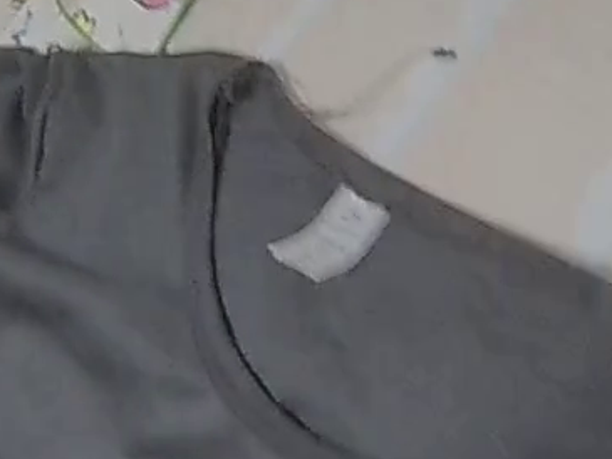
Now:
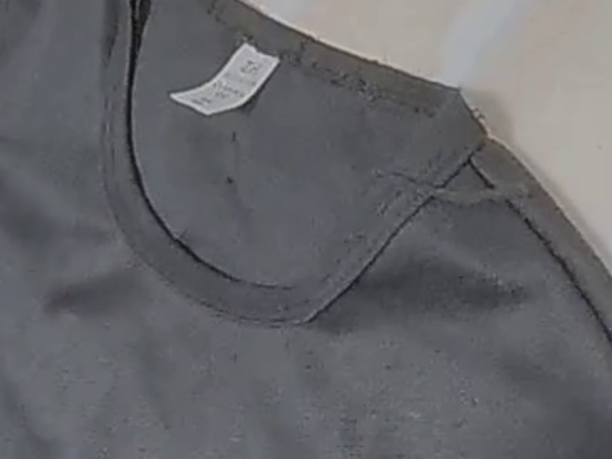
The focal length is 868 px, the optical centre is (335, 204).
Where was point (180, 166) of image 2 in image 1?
[278, 321]
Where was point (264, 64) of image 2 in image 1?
[369, 217]
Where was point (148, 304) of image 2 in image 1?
out of view
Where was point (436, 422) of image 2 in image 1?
out of view
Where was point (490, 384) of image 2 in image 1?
out of view
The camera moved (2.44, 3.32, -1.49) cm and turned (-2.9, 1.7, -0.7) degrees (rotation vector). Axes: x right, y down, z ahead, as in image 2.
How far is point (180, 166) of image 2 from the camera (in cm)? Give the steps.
Same point in image 1: (278, 321)
Lens distortion: small
Corrected for the turn = (278, 321) rotated by (2.9, -1.7, 0.7) degrees = (251, 276)
Disparity in y = 276 - 166 = 110 px
Pixels from centre = 276 - 204 = 72 px
Depth = (focal length × move down - pixels from centre × move ahead) / disparity = (868 × 3.32 - 72 × (-1.49)) / 110 = (2881.76 - (-107.28)) / 110 = 2989.04 / 110 = 27.2 cm
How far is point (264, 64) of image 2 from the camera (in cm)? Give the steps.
Same point in image 1: (369, 217)
Lens distortion: small
Corrected for the turn = (369, 217) rotated by (2.9, -1.7, 0.7) degrees = (343, 173)
Disparity in y = 173 - 64 = 109 px
Pixels from centre = 173 - 204 = -31 px
Depth = (focal length × move down - pixels from centre × move ahead) / disparity = (868 × 3.32 - (-31) × (-1.49)) / 109 = (2881.76 - 46.19) / 109 = 2835.57 / 109 = 26.0 cm
